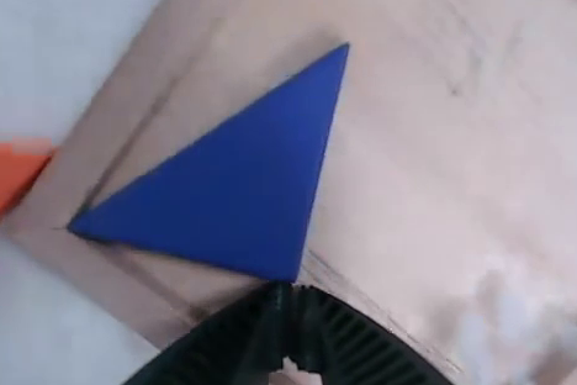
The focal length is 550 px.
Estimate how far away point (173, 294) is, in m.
0.126
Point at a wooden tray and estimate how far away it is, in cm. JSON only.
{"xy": [507, 211], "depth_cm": 12.1}
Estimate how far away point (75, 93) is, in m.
0.107
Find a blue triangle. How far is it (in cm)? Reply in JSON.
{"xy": [227, 202], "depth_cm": 11.7}
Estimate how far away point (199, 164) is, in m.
0.115
